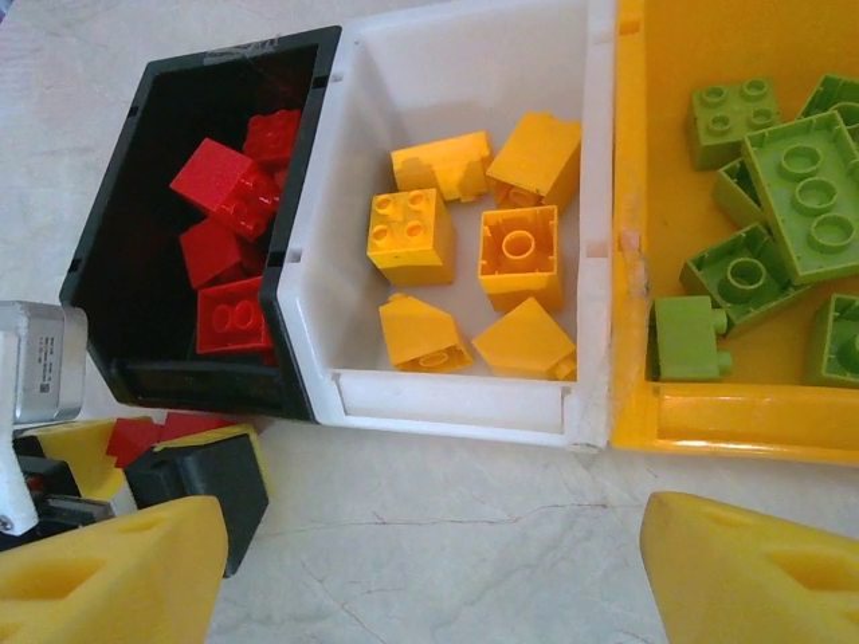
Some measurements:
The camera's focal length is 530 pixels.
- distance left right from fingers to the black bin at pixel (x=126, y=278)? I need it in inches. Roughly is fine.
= left by 6
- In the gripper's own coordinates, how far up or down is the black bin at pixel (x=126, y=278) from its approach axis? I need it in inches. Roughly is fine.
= down by 1
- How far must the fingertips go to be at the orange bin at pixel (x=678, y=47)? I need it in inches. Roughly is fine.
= 9
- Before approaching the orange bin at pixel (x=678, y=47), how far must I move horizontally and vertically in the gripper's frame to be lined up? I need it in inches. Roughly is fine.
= right by 4, up by 3
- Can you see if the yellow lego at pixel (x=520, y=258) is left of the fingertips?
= No.
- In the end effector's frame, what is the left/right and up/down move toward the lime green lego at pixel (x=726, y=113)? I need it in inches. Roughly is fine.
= right by 5, up by 2
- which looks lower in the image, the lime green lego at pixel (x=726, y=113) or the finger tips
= The finger tips.
